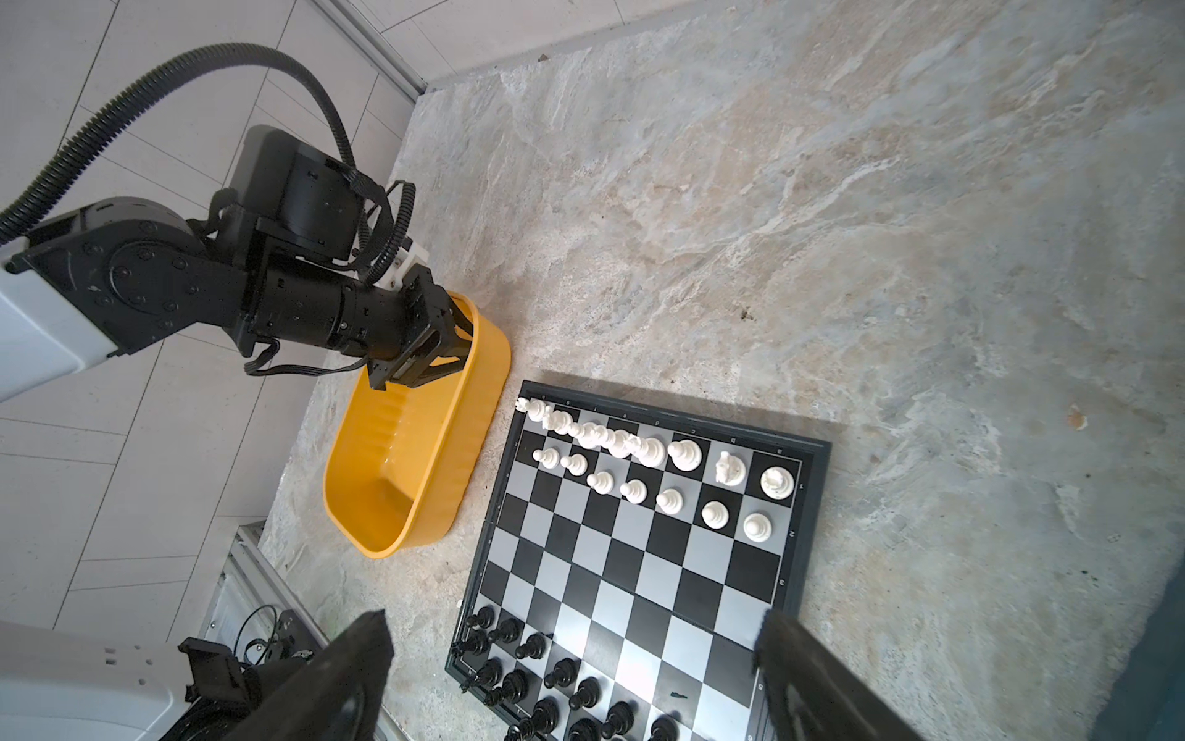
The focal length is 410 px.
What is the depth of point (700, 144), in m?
0.369
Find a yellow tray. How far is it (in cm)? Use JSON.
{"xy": [409, 441], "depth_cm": 49.0}
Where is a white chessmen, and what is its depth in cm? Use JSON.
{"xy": [775, 480], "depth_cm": 24.1}
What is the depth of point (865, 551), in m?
0.246
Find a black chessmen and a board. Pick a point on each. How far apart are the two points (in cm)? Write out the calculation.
Black chessmen: pixel (586, 696), depth ≈ 29.1 cm
Board: pixel (648, 593), depth ≈ 28.7 cm
Gap across the image ≈ 8.1 cm
Depth gap = 29.1 - 28.7 = 0.4 cm
Straight-line distance = √(gap across the image² + depth gap²) = √(8.1² + 0.4²) = 8.1 cm
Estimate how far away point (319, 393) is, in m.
0.636
